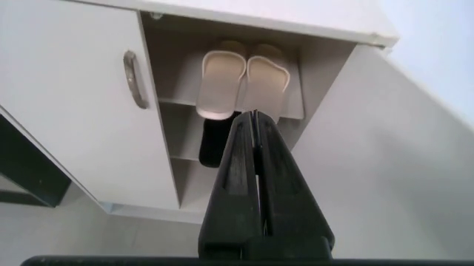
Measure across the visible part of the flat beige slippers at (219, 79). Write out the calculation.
Physical size ≈ 8.6 cm
Opposite edges: (202, 77), (239, 82)
Size in the image = √((239 - 202)² + (82 - 77)²) = 37 px
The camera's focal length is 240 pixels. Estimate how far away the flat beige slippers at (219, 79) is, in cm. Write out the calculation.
Depth = focal length · physical size / size in the image = 240 · 8.6 / 37 = 55.8 cm
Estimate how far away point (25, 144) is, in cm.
74.1
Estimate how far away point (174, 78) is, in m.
0.555
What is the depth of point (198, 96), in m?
0.523
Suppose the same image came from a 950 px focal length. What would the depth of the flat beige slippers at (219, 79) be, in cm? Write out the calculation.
Depth = focal length · physical size / size in the image = 950 · 8.6 / 37 = 220.8 cm
